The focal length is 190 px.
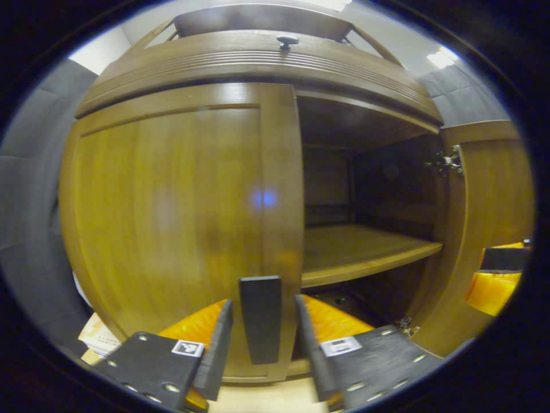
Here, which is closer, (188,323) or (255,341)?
(188,323)

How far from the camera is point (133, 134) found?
0.351 feet

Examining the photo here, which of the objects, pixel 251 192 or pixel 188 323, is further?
pixel 251 192

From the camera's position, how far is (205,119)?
117 mm

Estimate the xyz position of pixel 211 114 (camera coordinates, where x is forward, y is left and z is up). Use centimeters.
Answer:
(11.7, 4.7, 8.0)

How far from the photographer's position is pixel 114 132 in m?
0.102

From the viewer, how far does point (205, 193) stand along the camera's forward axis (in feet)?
0.379

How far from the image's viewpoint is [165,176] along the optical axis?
0.357ft

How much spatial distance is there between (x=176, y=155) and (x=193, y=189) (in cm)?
3.4

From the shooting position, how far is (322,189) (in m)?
0.449

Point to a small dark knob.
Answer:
[288,41]

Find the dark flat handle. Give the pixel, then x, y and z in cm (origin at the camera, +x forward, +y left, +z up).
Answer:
[260, 318], at (11.2, 0.9, -9.4)

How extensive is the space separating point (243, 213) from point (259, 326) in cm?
10.0

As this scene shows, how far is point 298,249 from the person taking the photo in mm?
130

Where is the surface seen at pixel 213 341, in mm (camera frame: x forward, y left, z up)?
(64, 29, -77)

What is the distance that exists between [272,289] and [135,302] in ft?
0.422

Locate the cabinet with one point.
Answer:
[261, 63]

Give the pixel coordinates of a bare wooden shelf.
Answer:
(358, 252)

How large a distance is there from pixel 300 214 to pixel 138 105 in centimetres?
17.8

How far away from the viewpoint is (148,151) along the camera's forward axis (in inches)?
4.36

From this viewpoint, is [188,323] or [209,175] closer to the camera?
[188,323]
